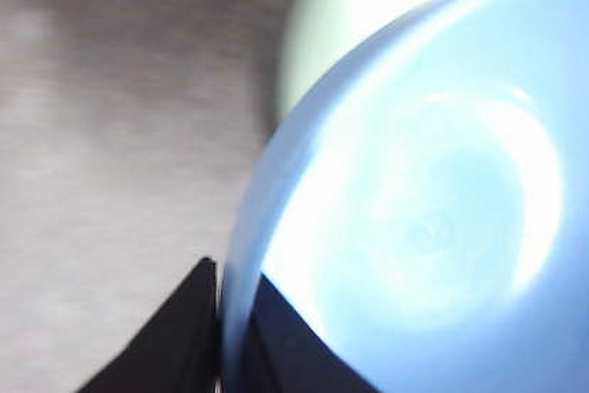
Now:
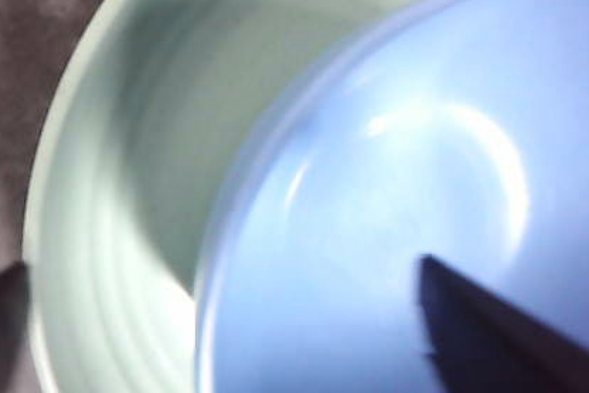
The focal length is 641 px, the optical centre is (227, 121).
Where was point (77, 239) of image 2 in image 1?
[306, 33]
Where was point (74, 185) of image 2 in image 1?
[315, 1]
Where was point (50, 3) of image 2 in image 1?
out of view
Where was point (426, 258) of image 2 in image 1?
on the gripper
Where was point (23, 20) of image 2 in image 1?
out of view
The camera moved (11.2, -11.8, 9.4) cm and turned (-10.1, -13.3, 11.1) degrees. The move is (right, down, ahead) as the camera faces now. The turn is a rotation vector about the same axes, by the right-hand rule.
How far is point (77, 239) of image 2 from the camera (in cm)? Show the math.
Match in image 1: (306, 33)
Lens distortion: small
With the camera's turn undone = (306, 33) rotated by (10.1, 13.3, -11.1) degrees = (439, -125)
Parallax in y = -125 - 239 = -364 px
Pixels from centre = -125 - 121 = -246 px
Depth = (focal length * move down - pixels from centre * move ahead) / parallax = (641 * (-11.8) - (-246) * 9.4) / (-364) = (-7563.8 - (-2312.4)) / (-364) = -5251.4 / (-364) = 14.4 cm
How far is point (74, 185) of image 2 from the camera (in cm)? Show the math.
Match in image 1: (315, 1)
Lens distortion: small
With the camera's turn undone = (315, 1) rotated by (10.1, 13.3, -11.1) degrees = (443, -164)
Parallax in x = 443 - 74 = 369 px
Pixels from centre = 443 - 227 = 216 px
Depth = (focal length * move right - pixels from centre * move ahead) / parallax = (641 * 11.2 - 216 * 9.4) / 369 = (7179.2 - 2030.4) / 369 = 5148.8 / 369 = 14.0 cm
